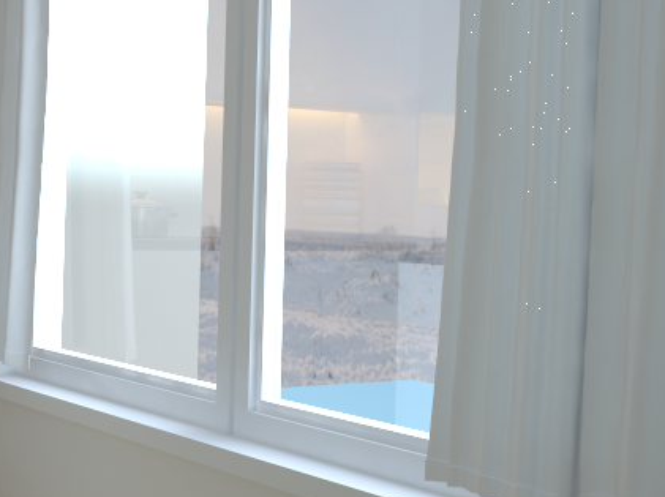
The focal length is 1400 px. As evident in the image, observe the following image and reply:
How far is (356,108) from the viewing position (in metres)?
2.94

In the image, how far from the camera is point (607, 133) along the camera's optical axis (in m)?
2.07

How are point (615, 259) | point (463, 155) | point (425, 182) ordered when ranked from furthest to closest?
point (425, 182) > point (463, 155) > point (615, 259)

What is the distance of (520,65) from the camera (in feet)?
7.29

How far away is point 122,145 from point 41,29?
473mm

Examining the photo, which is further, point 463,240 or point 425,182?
point 425,182

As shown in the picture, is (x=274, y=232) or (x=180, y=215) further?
(x=180, y=215)

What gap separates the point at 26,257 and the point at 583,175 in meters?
2.34

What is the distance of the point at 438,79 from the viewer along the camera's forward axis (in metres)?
2.71

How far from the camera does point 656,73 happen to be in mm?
1976

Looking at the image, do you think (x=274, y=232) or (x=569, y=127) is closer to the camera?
(x=569, y=127)

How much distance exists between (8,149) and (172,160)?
72cm

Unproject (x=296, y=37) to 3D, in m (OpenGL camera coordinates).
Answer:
(-0.08, 0.48, -3.14)

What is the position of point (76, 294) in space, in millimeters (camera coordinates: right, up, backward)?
(-747, -132, -4142)

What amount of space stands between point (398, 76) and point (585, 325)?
87 cm

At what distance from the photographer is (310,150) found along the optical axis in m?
3.09

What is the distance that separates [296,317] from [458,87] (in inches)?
36.5

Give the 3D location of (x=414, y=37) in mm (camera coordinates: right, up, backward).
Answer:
(164, 423, -2774)

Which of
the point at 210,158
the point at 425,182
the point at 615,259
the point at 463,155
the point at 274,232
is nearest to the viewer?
the point at 615,259

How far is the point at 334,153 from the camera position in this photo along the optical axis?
3013 mm

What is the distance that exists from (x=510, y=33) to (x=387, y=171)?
665 mm

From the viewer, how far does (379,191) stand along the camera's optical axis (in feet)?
9.42

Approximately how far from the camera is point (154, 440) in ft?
11.1
